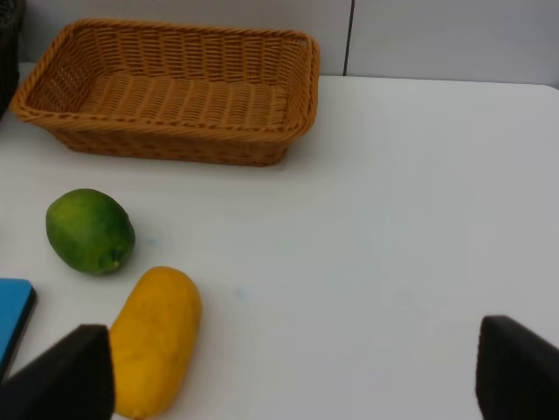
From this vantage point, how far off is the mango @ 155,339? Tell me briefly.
Looks like 14.2 inches.
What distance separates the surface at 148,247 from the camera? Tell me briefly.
Looks like 19.2 inches.
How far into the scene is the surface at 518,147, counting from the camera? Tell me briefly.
23.5 inches or so.
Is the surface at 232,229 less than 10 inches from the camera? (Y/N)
N
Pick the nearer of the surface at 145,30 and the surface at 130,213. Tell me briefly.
The surface at 130,213 is the nearer one.
